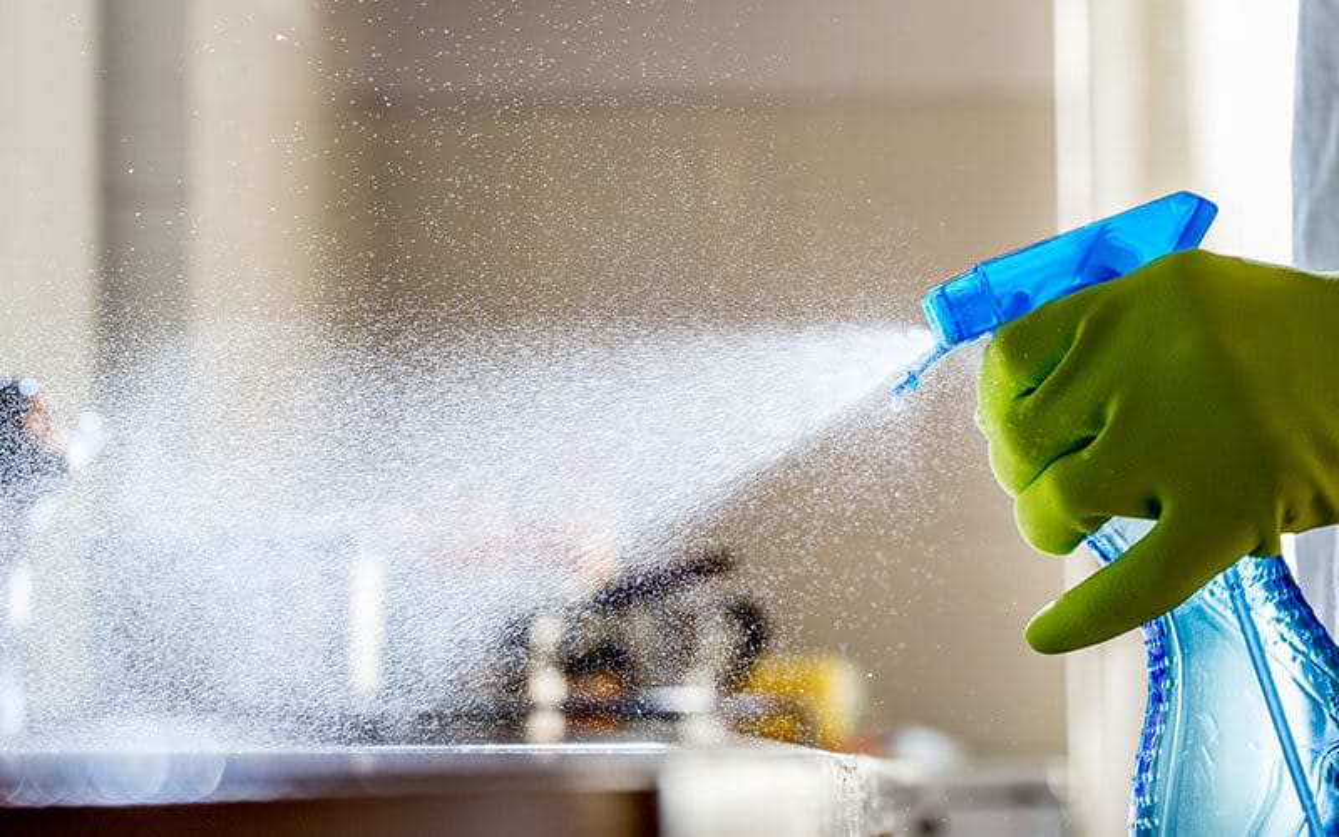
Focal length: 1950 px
* **approx. length of the spray nozzle:** 109 mm
* **the spray nozzle distance from lens:** 579 mm
